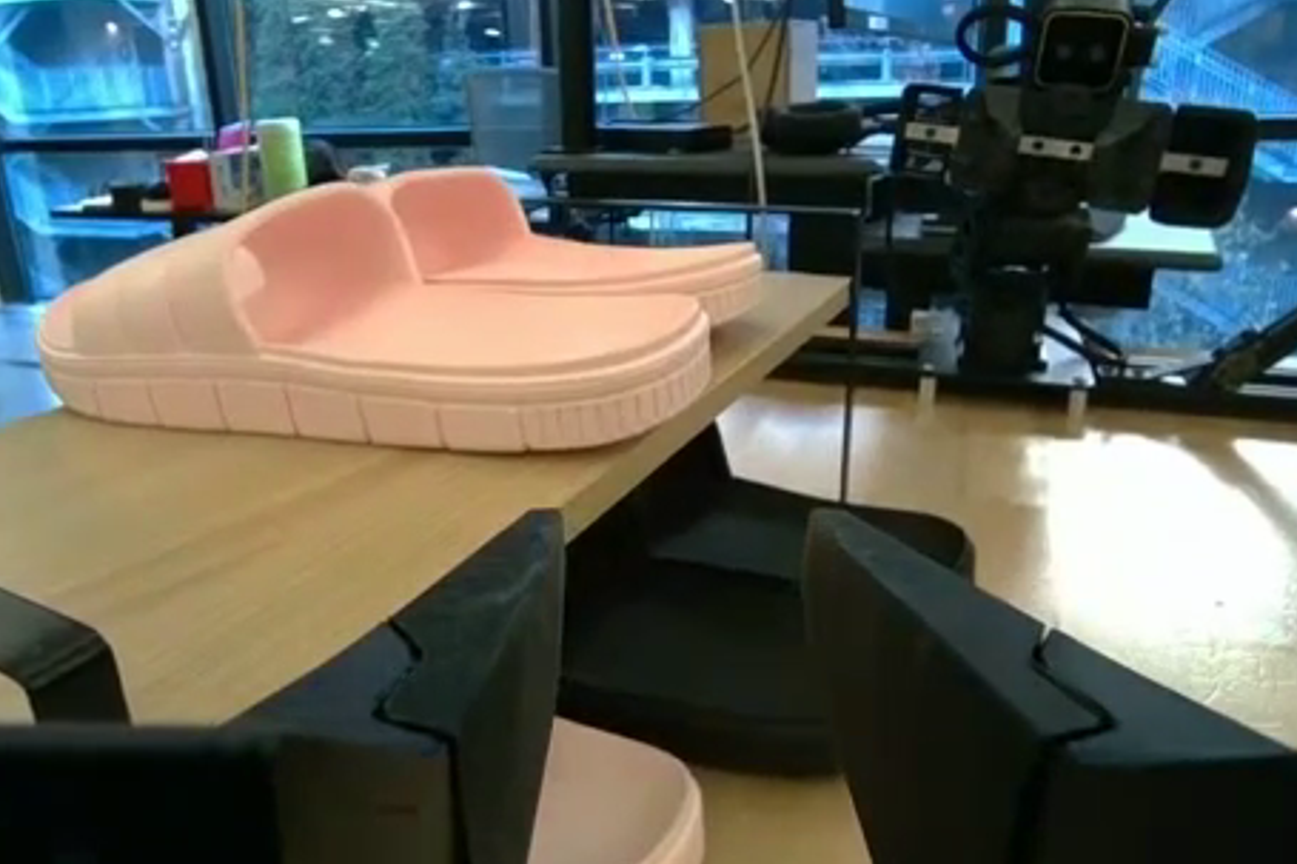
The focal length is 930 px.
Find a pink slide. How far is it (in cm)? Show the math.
Pixel: (272, 329)
Opposite edges: (73, 290), (704, 341)
Apparent size = √((704 − 73)² + (341 − 290)²) = 633 px
Real size ≈ 20.4 cm
Depth = focal length × real size / apparent size = 930 × 20.4 / 633 = 30.0 cm
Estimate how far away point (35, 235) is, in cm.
389.5
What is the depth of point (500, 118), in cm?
331.2
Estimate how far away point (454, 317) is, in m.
0.300
